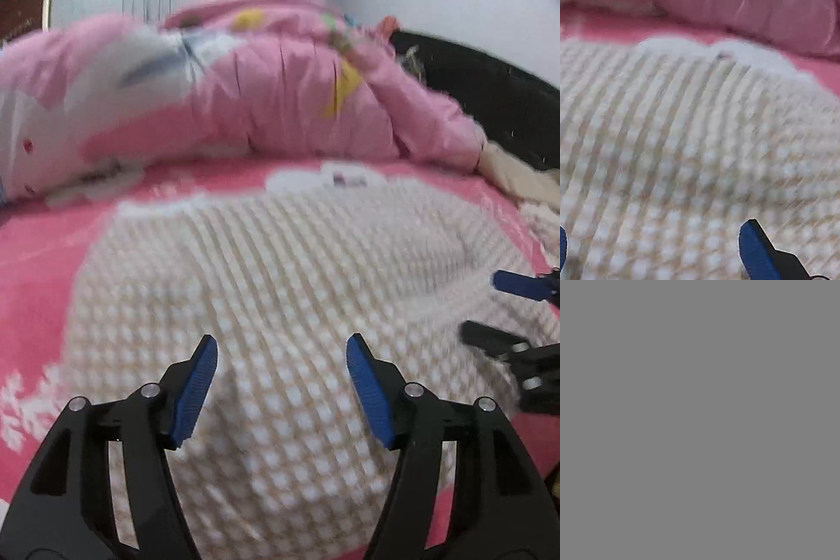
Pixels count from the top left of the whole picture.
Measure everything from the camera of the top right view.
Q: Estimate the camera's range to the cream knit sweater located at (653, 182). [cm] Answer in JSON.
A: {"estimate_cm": 15}
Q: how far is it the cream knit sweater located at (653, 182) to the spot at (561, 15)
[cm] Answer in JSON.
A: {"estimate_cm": 37}
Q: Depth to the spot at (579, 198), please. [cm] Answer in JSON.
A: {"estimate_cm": 14}
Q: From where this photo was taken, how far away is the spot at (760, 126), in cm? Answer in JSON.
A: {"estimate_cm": 18}
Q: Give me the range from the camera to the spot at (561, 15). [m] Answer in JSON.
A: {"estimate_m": 0.39}
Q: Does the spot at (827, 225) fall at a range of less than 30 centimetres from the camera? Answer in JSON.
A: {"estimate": true}
